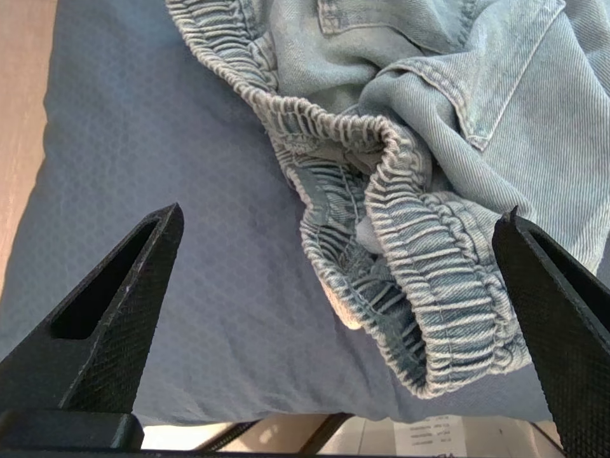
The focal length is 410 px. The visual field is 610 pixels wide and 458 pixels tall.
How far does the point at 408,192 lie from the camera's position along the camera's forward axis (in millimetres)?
194

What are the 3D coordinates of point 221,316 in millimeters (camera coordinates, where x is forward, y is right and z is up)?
(260, -52, -55)

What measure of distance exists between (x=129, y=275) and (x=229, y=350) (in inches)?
7.34

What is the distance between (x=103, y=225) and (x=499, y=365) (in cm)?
23.2

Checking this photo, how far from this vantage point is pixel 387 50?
24.4cm

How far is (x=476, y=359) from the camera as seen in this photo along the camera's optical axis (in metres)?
0.161

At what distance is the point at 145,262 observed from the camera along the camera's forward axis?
0.314ft

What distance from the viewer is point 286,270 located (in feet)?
0.854

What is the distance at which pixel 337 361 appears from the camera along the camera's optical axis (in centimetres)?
27.2

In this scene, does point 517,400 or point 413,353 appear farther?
point 517,400

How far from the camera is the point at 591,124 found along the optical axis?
0.659 feet

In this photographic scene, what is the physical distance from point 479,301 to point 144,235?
12.7cm

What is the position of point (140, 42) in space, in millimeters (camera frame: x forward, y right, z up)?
(282, -112, 127)

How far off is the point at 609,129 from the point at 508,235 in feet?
0.449

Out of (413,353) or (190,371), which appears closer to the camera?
(413,353)

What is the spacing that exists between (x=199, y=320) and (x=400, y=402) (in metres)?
0.154

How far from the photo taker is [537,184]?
0.207 m

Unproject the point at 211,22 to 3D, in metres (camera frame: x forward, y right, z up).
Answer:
(0.250, -0.056, 0.124)

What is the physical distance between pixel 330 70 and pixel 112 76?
0.146 meters

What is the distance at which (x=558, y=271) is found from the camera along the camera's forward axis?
0.086m

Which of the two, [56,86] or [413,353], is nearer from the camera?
[413,353]
